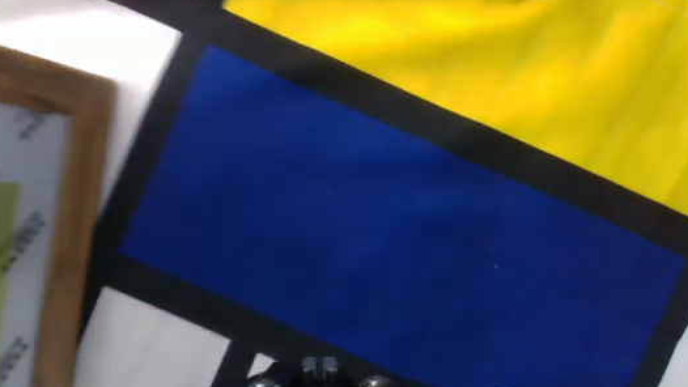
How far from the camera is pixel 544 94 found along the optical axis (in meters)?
0.39

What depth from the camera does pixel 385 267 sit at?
38.9 cm

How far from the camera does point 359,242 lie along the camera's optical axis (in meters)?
0.39

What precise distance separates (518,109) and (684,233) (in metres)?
0.13

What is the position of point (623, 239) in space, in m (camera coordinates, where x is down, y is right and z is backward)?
(0.030, 0.181, -0.389)

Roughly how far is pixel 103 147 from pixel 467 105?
0.23m

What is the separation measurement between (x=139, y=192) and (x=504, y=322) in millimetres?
255

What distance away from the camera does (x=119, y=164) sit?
1.267ft

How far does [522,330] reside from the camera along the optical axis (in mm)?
390

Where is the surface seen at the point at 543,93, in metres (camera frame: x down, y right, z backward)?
(-0.064, 0.128, -0.385)

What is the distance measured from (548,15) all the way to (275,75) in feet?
0.58

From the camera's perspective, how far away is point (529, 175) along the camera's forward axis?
38.7cm

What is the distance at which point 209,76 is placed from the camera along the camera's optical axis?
385 mm

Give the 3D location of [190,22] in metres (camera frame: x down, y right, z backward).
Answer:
(-0.110, -0.099, -0.383)

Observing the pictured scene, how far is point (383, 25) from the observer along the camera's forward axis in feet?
1.25

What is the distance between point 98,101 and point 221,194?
9.4 centimetres

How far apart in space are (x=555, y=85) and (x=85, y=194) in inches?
11.99

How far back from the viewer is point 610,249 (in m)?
0.39
